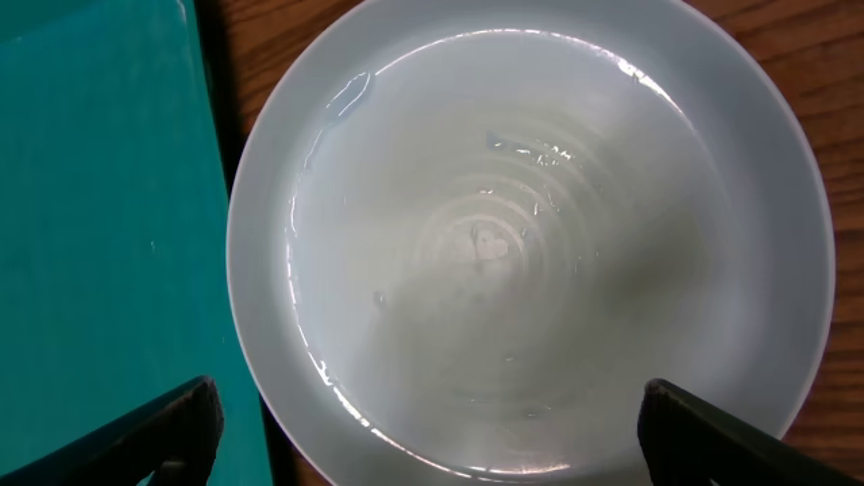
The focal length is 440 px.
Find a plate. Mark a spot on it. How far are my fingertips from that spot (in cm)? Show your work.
Where the fingertips would meet: at (427, 402), depth ~ 9.5 cm
Plate: at (529, 222), depth ~ 15.3 cm
Forward = object depth - fingertip depth = 15.3 - 9.5 = 5.8 cm
Right of the fingertips ~ 3.6 cm
Down from the fingertips ~ -4.2 cm
Straight-line distance = sqrt(forward**2 + right**2 + down**2) = sqrt(5.8**2 + 3.6**2 + (-4.2)**2) = 8.0 cm
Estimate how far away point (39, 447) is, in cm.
24.8
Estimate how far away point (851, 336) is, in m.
0.13
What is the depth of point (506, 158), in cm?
15.4
